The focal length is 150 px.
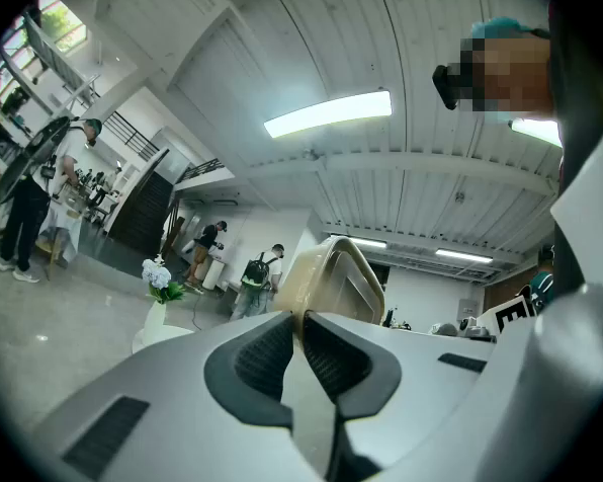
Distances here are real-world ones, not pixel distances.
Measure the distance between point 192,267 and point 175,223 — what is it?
1.42 metres

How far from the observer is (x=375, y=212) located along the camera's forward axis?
9.545 feet

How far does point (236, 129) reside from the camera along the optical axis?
2020 millimetres

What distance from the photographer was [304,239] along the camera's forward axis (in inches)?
135.05

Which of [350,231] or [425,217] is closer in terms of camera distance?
[425,217]

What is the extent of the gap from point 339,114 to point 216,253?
175.36 inches

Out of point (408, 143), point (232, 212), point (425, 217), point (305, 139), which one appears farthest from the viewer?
point (232, 212)

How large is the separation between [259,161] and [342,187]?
1.62m

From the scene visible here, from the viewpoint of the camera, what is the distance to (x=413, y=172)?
1766 millimetres

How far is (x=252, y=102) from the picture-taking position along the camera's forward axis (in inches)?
60.36

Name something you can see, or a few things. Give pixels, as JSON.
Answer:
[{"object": "container", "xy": [336, 278]}]

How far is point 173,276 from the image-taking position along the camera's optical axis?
2.68m

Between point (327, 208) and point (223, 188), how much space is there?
314.6 cm

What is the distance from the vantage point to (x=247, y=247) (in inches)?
148.17

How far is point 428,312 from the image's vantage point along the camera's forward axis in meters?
3.71

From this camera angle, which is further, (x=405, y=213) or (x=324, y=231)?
(x=324, y=231)

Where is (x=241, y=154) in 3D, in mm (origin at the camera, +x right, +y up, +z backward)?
(-1141, 1653, -2572)

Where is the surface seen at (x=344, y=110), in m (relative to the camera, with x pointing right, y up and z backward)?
(0.366, 1.079, -1.024)
